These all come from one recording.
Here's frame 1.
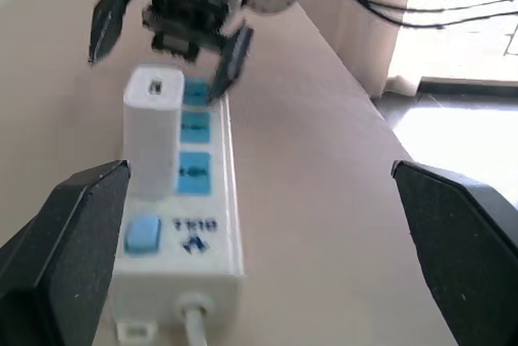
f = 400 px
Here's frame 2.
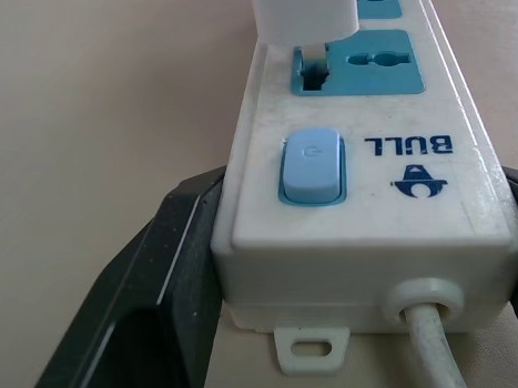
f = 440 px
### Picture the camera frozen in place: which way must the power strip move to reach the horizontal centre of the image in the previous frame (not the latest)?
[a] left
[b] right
[b] right

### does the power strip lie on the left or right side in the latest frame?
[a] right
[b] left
[a] right

